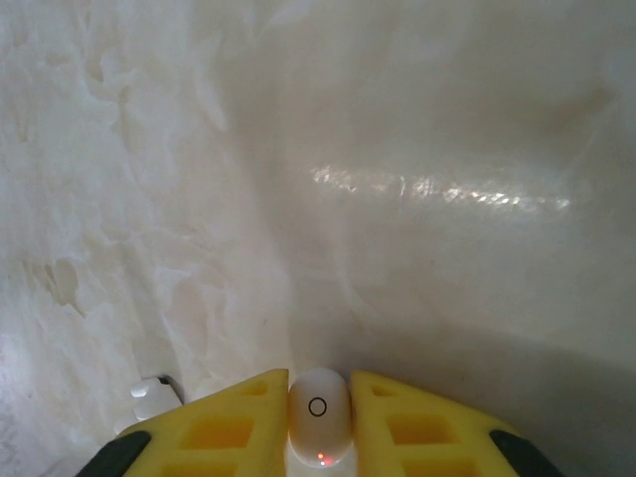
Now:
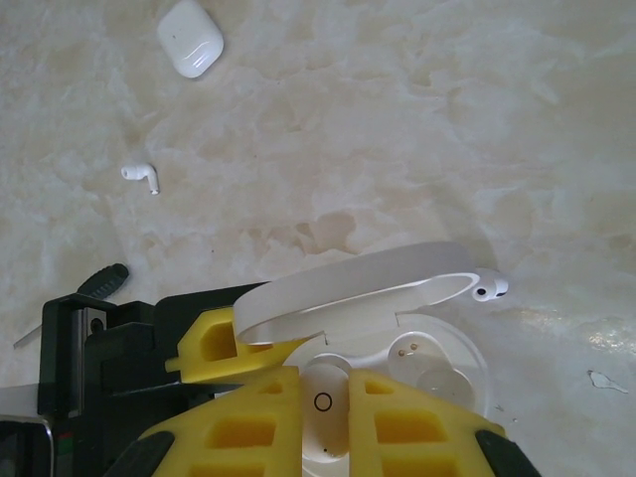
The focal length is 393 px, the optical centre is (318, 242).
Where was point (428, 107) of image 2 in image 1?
[106, 120]
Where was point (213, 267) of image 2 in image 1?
[12, 294]
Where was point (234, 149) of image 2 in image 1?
out of view
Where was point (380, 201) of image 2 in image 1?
[89, 255]
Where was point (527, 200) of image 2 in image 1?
[200, 297]
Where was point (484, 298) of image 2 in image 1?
hidden
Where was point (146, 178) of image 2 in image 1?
out of view
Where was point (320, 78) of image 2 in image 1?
[25, 60]
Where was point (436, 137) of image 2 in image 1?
[117, 172]
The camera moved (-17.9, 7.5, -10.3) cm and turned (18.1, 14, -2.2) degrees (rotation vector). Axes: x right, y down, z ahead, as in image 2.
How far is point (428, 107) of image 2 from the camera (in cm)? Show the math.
Same point in image 1: (106, 120)
Lens distortion: small
With the camera's turn undone = (106, 120) rotated by (-18.1, -14, 2.2) degrees = (-20, 228)
Shift in x = -20 − 428 = -448 px
Pixels from centre = -20 − 318 = -338 px
Depth = (focal length × move right − pixels from centre × move ahead) ÷ shift = (393 × (-17.9) − (-338) × (-10.3)) ÷ (-448) = (-7034.7 − 3481.4) ÷ (-448) = -10516.1 ÷ (-448) = 23.5 cm
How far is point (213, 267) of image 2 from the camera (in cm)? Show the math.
Same point in image 1: (12, 294)
Lens distortion: small
With the camera's turn undone = (12, 294) rotated by (-18.1, -14, 2.2) degrees = (-243, 450)
Shift in x = -243 − 213 = -456 px
Pixels from centre = -243 − 318 = -561 px
Depth = (focal length × move right − pixels from centre × move ahead) ÷ shift = (393 × (-17.9) − (-561) × (-10.3)) ÷ (-456) = (-7034.7 − 5778.3) ÷ (-456) = -12813 ÷ (-456) = 28.1 cm
